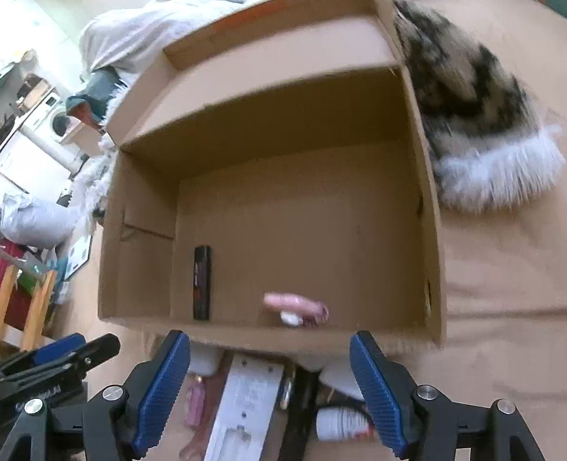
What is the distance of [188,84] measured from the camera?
0.283m

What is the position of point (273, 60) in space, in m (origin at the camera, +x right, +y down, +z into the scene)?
(-0.008, -0.154, 0.231)

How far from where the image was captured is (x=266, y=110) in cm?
22.5

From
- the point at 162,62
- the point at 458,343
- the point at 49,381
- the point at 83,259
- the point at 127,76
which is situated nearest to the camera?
the point at 49,381

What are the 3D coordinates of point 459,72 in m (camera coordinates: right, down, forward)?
(0.172, -0.160, 0.215)

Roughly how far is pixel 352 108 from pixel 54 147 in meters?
2.965

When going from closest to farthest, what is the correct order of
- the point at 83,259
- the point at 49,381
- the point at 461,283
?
the point at 49,381 < the point at 461,283 < the point at 83,259

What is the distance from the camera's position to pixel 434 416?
0.058m

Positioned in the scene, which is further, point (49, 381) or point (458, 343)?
point (458, 343)

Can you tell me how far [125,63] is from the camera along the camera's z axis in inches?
19.97

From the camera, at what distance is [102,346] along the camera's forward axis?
0.580 feet

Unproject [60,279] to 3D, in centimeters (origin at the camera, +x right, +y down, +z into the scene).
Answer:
(-131.1, 25.2, 132.3)

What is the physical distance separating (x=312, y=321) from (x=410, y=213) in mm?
127

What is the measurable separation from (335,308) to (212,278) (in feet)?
0.443

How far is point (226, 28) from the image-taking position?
0.303 metres

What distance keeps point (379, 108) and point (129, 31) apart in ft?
1.971

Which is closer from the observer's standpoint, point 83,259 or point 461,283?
point 461,283

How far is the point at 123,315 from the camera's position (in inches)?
9.83

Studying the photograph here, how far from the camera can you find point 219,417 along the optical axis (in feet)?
0.638

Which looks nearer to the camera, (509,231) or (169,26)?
(509,231)

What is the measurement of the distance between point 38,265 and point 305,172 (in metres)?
1.912

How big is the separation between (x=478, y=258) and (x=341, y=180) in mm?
147

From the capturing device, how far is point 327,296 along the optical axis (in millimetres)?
247
